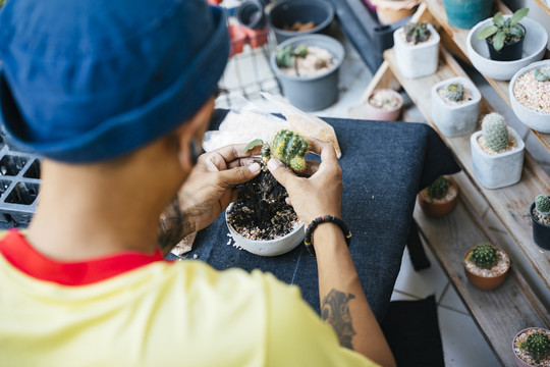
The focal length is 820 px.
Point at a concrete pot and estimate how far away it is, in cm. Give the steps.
Pixel: (269, 244)
Endpoints: (231, 236), (297, 245)
Span in pixels = sqrt((297 - 231)**2 + (245 - 236)**2) = 67 px
Actual span ~ 10.8 cm
Distance = focal length * actual span / span in pixels = 820 * 10.8 / 67 = 132.2 cm
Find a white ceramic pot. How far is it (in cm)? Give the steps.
Pixel: (506, 66)
Endpoints: (470, 58), (547, 41)
Span in pixels = sqrt((547 - 470)**2 + (58 - 41)**2) = 79 px
Actual span ~ 15.2 cm
Distance = focal length * actual span / span in pixels = 820 * 15.2 / 79 = 157.8 cm
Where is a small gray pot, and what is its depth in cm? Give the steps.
Pixel: (313, 85)
Endpoints: (305, 110), (318, 35)
Span in pixels = sqrt((318 - 305)**2 + (110 - 35)**2) = 76 px
Actual span ~ 21.5 cm
Distance = focal length * actual span / span in pixels = 820 * 21.5 / 76 = 232.0 cm
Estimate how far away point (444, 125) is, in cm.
170.3
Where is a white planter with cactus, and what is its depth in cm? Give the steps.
Pixel: (497, 153)
Endpoints: (493, 112), (501, 187)
Span in pixels = sqrt((501 - 493)**2 + (187 - 112)**2) = 75 px
Actual span ~ 14.3 cm
Distance = focal length * actual span / span in pixels = 820 * 14.3 / 75 = 156.3 cm
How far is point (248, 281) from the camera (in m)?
0.980
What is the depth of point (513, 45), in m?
1.522
